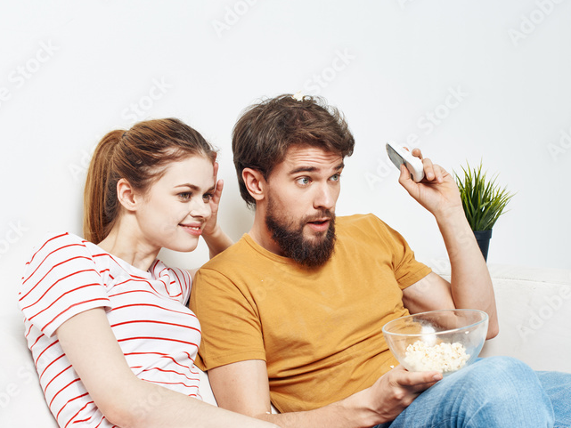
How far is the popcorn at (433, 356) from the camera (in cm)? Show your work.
Endpoints: (404, 352), (470, 357)
True span: about 12.4 cm
Span in the image = sqrt((470 - 404)^2 + (357 - 352)^2) = 66 px
Focal length: about 730 px
Depth = focal length * true span / span in the image = 730 * 12.4 / 66 = 137.2 cm
